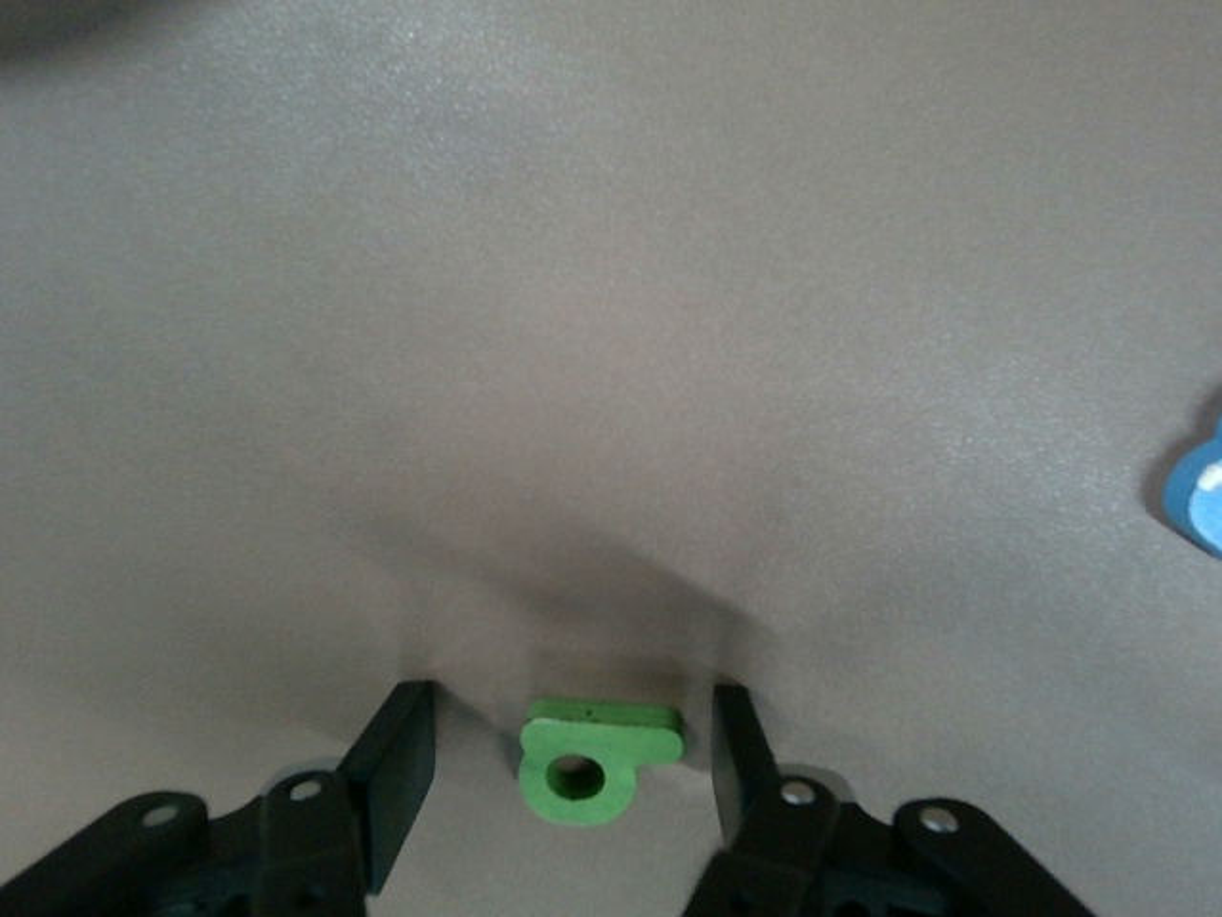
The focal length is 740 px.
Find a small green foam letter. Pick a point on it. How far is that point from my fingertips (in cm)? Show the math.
Where the fingertips would meet: pixel (570, 746), depth ≈ 16.4 cm
Small green foam letter: pixel (596, 757), depth ≈ 14.8 cm
Forward = object depth − fingertip depth = 14.8 − 16.4 = -1.6 cm
Right of the fingertips ≈ 0.6 cm
Down from the fingertips ≈ -0.4 cm
Total distance = √(forward² + right² + down²) = √((-1.6)² + 0.6² + (-0.4)²) = 1.8 cm
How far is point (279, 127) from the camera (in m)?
0.130
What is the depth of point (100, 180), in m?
0.133
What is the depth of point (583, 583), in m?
0.147
